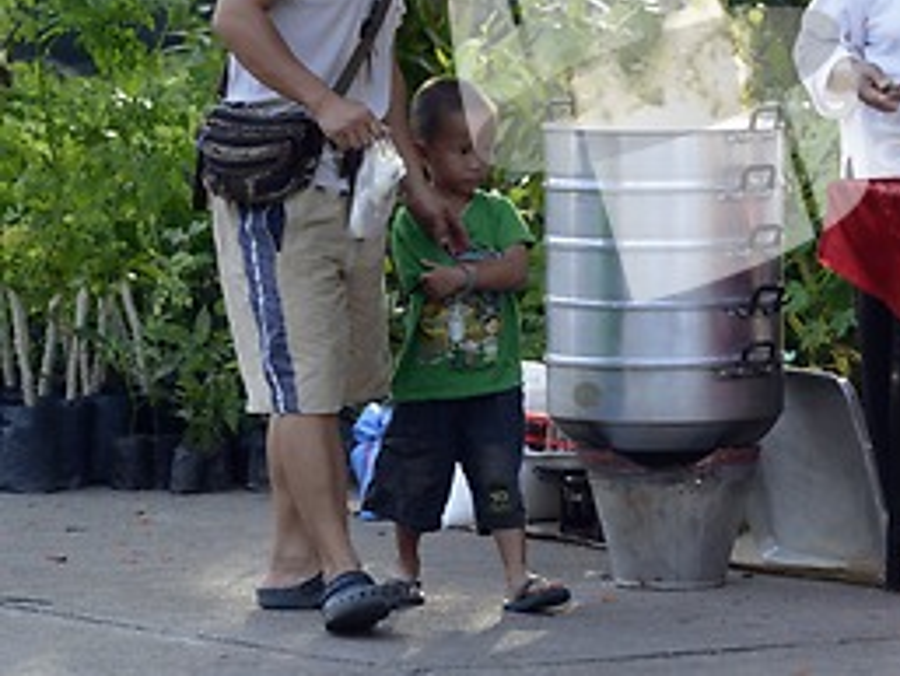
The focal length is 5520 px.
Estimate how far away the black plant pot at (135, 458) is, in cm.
1596.5
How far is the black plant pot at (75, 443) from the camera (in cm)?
1603.4
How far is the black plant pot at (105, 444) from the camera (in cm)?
1610.2
